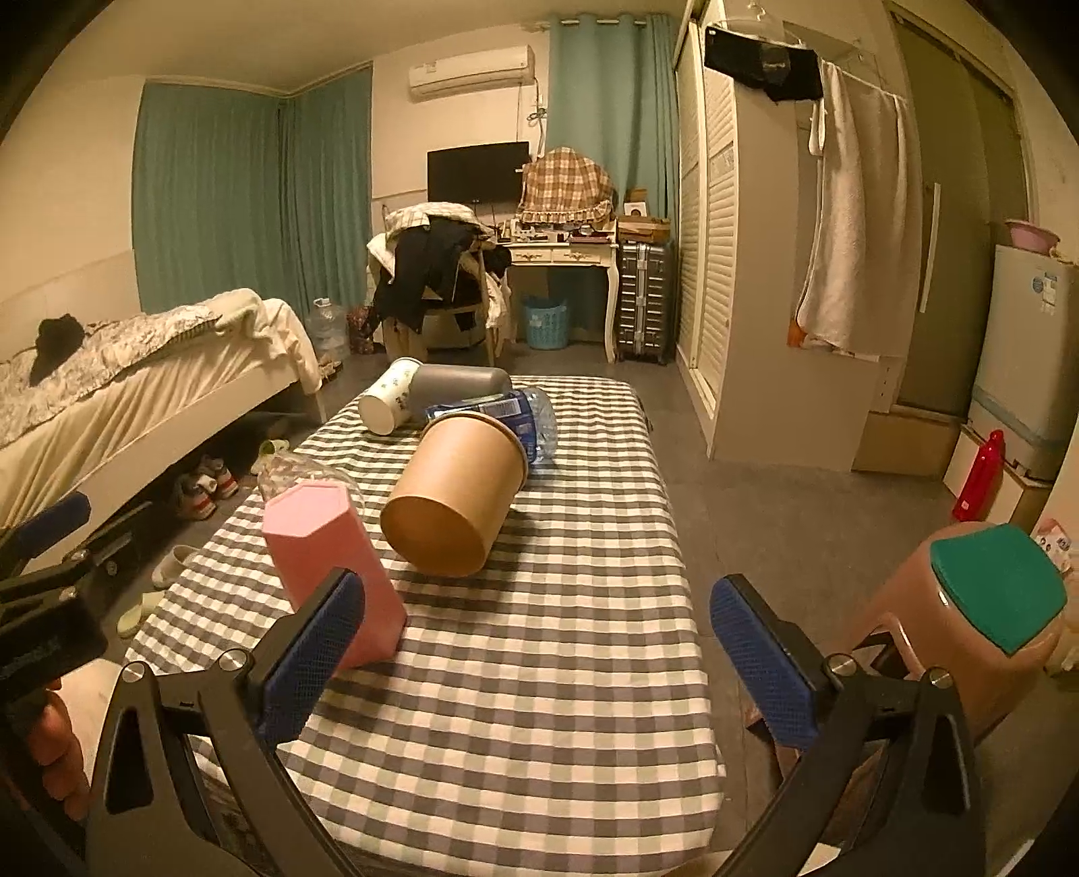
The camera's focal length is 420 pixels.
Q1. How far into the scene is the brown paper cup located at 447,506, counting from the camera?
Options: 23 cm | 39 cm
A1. 23 cm

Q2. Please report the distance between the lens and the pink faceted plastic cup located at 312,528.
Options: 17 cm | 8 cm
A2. 17 cm

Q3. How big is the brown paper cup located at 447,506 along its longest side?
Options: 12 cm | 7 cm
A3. 12 cm

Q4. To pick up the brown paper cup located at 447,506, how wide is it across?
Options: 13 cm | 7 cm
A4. 7 cm

